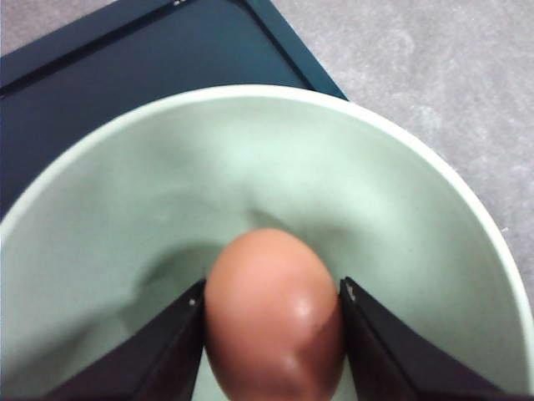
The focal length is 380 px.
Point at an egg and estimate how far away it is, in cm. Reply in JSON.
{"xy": [275, 348], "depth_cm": 9.5}
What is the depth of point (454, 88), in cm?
18.9
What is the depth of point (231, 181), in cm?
13.1
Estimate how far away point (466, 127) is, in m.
0.18
